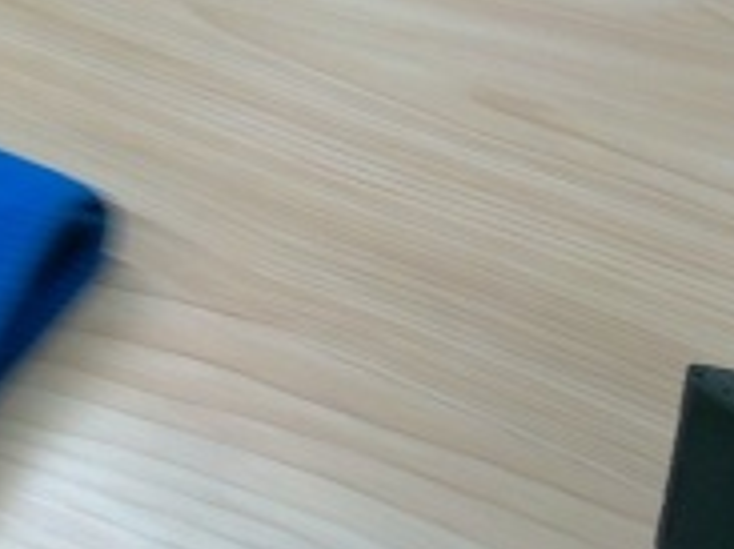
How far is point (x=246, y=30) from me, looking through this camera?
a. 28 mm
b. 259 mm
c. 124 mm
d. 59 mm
b
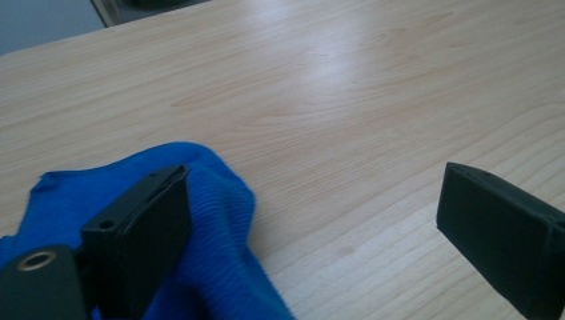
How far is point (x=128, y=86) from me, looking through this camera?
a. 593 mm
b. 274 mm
b
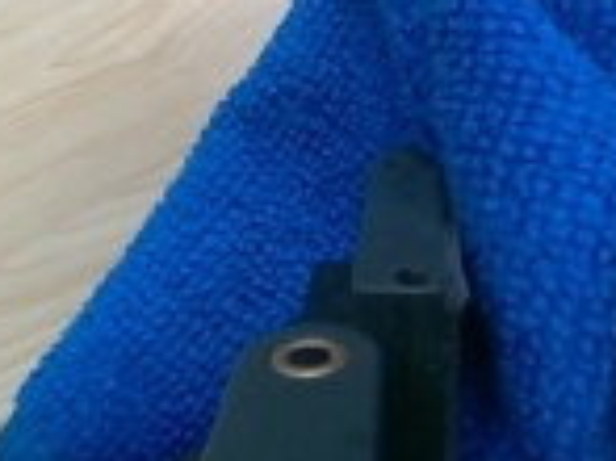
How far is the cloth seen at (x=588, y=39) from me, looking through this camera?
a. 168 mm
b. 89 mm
b
